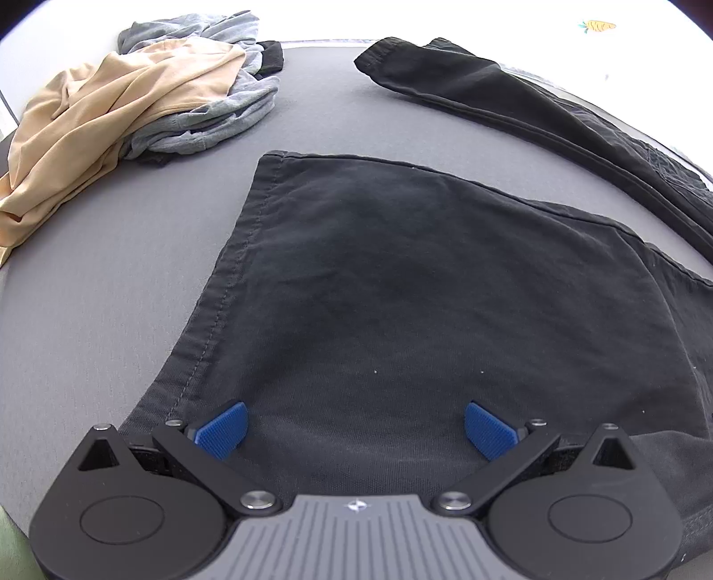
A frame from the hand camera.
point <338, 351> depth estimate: 15.3 cm.
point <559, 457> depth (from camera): 7.8 cm.
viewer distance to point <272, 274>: 16.6 cm.
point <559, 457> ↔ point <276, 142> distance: 30.1 cm.
